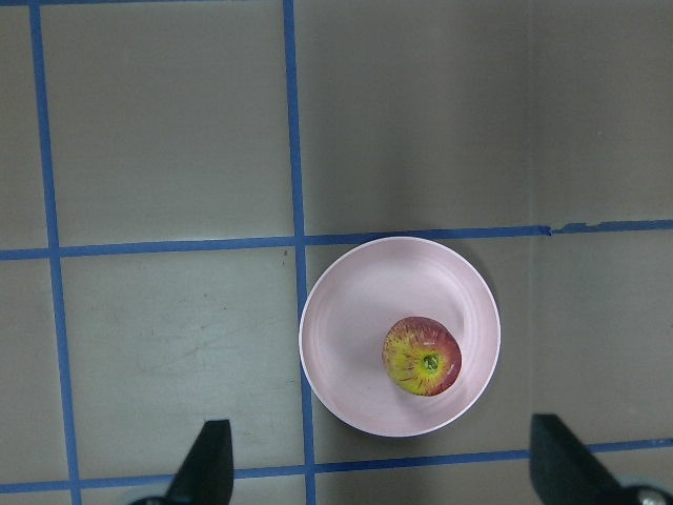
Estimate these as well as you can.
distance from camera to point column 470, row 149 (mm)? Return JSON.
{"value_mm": 494}
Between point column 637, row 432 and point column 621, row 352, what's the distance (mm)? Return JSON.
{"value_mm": 93}
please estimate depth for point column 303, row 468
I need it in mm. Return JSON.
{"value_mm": 512}
